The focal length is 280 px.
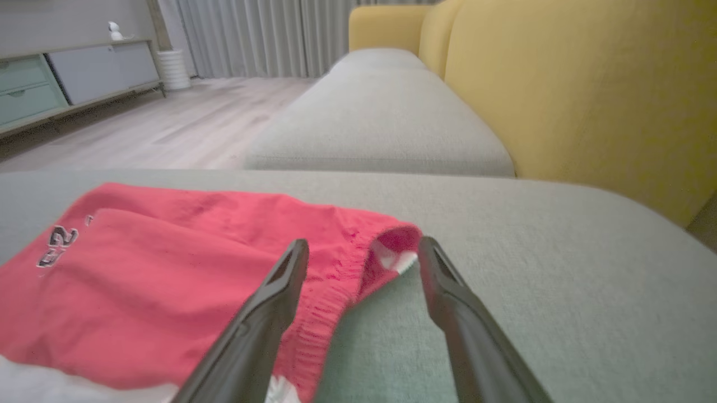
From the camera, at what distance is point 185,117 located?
195.3 centimetres

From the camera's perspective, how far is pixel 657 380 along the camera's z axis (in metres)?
0.147

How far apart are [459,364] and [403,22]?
2.762 meters

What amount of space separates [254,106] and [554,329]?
243.6 cm

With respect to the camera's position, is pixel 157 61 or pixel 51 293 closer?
pixel 51 293

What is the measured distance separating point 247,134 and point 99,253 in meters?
1.653

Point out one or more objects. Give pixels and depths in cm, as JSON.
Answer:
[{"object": "yellow backrest", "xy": [589, 84], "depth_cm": 39.0}]

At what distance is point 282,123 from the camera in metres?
0.616

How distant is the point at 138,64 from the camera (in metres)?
2.203

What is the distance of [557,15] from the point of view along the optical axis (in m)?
0.449

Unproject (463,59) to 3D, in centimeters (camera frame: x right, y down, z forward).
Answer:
(38.6, -61.0, 100.5)

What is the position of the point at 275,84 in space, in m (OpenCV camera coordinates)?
(-0.888, -1.496, 2.937)

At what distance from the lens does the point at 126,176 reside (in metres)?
0.369

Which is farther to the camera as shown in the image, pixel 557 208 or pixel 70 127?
pixel 70 127

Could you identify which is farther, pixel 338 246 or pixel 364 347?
pixel 338 246

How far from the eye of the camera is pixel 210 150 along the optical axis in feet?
4.717

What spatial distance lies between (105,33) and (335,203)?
327.8 cm

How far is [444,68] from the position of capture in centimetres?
138.5
